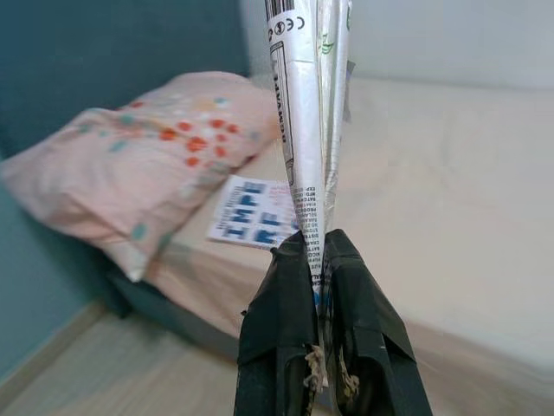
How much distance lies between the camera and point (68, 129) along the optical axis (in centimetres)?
68.6

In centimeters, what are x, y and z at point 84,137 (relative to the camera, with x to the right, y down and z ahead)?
(-38.0, -13.0, 68.3)

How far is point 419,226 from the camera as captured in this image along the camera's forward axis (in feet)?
1.897

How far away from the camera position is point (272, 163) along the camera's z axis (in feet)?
2.623

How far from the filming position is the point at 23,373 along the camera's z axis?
0.884 m

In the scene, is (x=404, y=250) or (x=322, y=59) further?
(x=404, y=250)

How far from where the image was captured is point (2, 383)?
0.850 m

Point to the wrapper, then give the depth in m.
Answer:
[305,130], 0.090 m

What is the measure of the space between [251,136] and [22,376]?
2.737ft

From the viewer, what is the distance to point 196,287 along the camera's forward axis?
0.676 m

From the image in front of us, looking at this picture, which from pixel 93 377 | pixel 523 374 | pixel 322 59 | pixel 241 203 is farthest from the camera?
pixel 93 377

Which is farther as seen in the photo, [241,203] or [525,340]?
[241,203]

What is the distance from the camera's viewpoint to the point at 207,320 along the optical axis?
2.309ft

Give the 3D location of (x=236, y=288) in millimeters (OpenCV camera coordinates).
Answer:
(-72, 147, 611)

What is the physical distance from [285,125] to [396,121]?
0.843 meters

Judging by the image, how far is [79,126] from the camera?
0.691m

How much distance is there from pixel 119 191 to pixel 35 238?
403 mm

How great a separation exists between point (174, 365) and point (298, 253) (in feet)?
3.107
